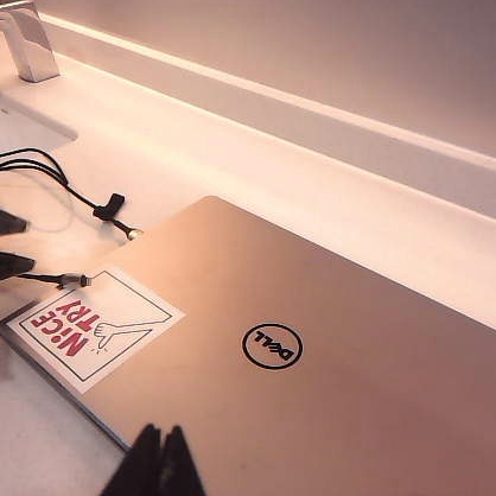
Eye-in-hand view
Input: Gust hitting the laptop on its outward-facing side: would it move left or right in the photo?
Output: left
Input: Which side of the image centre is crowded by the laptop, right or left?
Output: right
